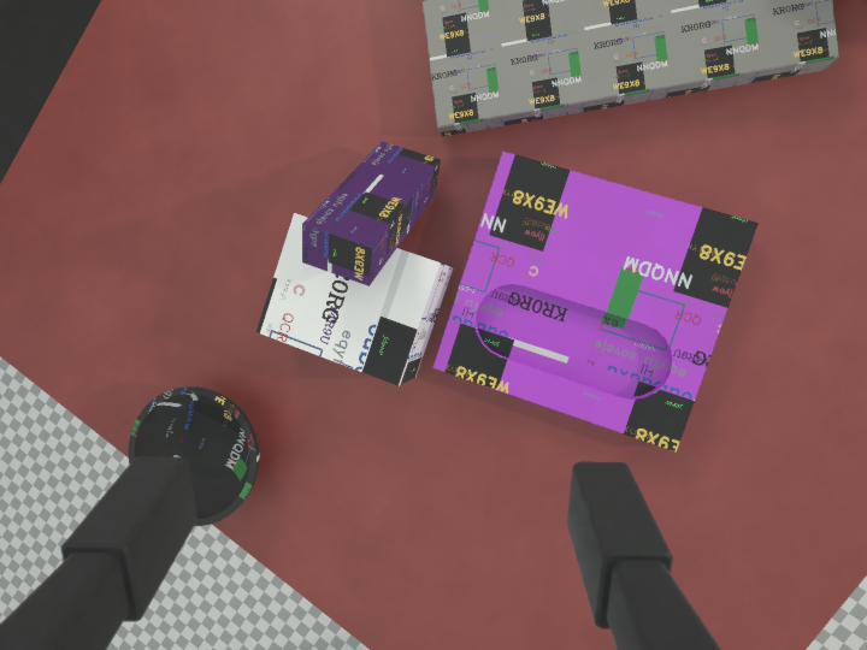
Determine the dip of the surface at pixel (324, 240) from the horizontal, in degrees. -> 39
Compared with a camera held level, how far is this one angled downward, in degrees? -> 79
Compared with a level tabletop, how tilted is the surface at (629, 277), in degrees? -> 0
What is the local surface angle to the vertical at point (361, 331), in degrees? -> 90
